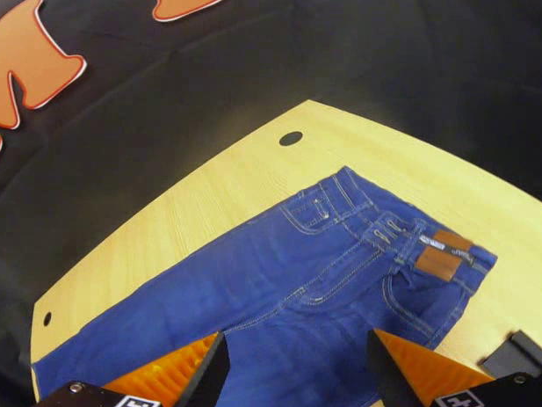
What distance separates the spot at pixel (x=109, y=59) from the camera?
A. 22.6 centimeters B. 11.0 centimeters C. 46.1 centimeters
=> C. 46.1 centimeters
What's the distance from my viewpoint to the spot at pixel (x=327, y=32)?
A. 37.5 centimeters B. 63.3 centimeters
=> B. 63.3 centimeters
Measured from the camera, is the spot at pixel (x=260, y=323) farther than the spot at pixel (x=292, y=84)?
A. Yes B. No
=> B. No
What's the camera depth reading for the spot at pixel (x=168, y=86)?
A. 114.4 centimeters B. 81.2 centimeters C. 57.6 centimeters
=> C. 57.6 centimeters
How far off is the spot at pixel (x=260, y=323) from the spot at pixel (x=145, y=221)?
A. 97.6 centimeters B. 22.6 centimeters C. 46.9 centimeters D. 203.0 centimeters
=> C. 46.9 centimeters
